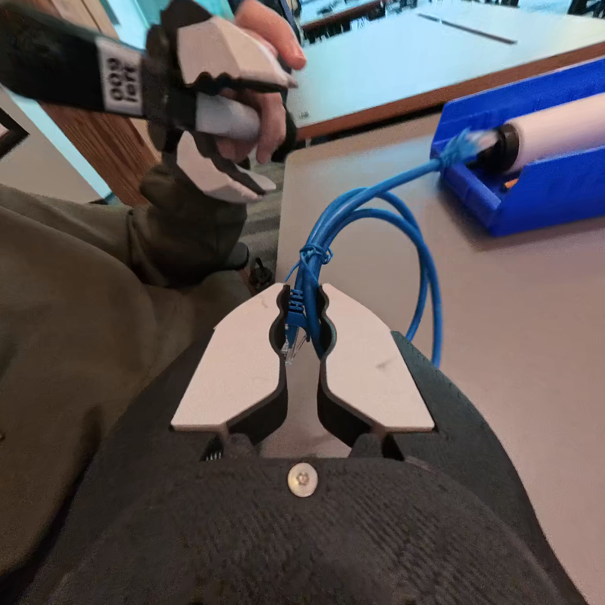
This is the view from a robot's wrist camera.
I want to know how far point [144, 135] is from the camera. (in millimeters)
621 millimeters
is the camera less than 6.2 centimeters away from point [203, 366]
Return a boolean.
False
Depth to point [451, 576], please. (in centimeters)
3.9 centimeters
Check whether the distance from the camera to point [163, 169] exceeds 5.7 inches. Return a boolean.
True
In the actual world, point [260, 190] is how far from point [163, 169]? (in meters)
0.235 meters
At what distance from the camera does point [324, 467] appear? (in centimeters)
5.2 centimeters
